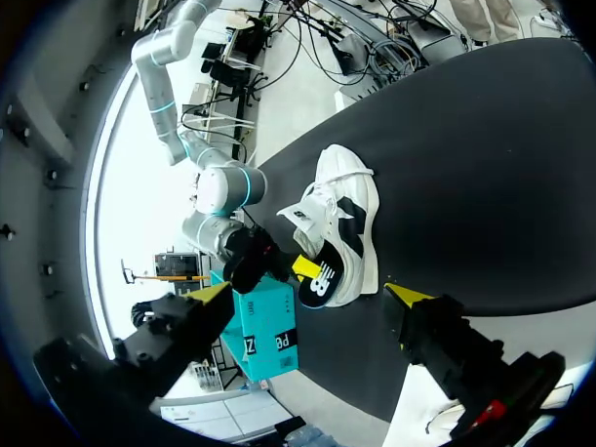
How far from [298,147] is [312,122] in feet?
4.524

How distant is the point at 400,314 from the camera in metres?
0.076

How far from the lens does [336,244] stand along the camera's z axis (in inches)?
12.01

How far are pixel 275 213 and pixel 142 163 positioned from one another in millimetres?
3102

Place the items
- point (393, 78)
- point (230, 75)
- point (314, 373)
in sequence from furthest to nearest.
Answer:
point (230, 75) > point (393, 78) > point (314, 373)

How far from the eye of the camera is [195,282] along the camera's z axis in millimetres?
2553

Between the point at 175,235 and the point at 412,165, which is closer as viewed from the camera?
the point at 412,165

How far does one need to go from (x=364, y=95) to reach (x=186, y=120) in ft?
10.266

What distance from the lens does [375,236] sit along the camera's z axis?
13.48 inches

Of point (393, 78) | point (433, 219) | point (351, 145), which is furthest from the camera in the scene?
point (393, 78)

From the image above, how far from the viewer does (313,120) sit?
1711 millimetres

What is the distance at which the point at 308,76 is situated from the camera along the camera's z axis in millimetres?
1769

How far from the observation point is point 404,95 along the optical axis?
0.275 metres

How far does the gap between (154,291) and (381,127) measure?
3273 millimetres

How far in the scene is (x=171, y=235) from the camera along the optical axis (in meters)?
2.693

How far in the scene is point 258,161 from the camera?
8.766ft

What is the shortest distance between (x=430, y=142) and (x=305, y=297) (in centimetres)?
30.5

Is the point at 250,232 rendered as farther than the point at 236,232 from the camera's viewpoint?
No

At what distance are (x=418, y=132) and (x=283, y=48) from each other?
3346mm

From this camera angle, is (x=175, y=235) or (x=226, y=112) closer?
(x=175, y=235)

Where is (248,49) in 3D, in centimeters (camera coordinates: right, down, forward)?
(-113.2, -376.1, 317.6)

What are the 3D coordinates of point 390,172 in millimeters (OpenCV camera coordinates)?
(156, -86, 315)

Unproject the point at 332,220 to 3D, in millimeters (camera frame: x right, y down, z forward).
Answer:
(53, -5, 316)
